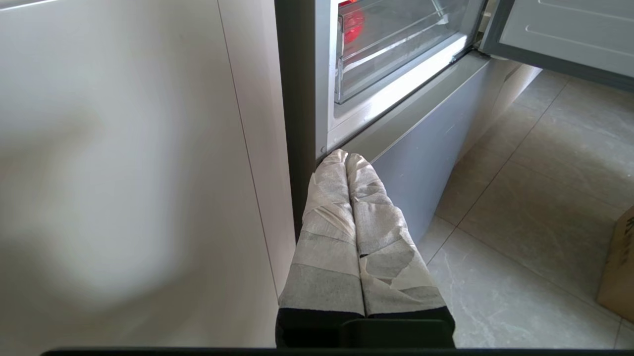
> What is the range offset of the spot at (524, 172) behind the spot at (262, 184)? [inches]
44.4
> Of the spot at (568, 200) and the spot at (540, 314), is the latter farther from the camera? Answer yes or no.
no
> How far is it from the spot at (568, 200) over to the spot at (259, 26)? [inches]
65.7
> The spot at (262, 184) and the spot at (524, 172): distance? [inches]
62.1
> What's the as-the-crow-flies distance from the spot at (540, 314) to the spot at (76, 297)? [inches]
52.1
